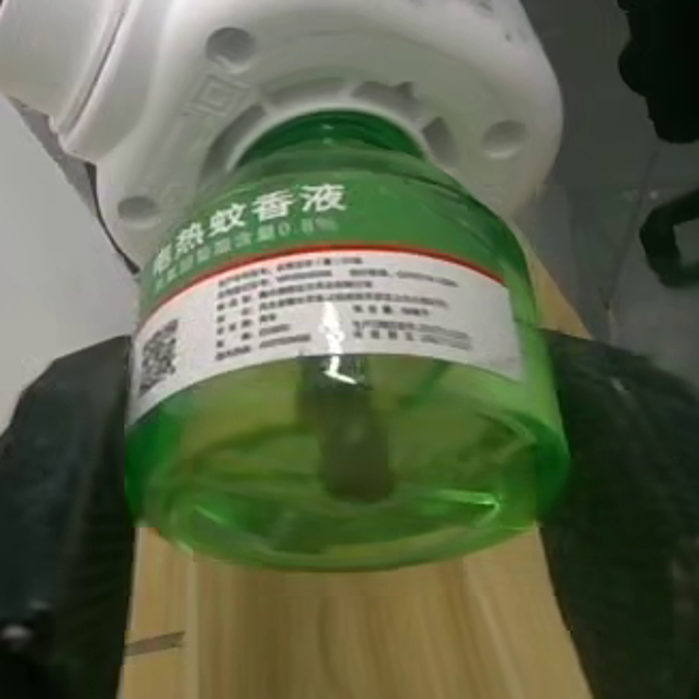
object width the green bottle at x=397, y=449: 3.7 centimetres
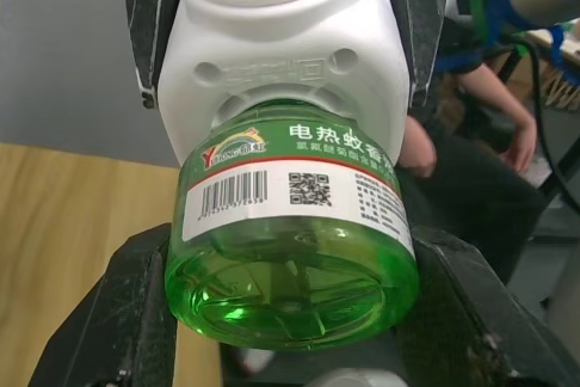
object width the green liquid bottle at x=292, y=249: 3.8 centimetres
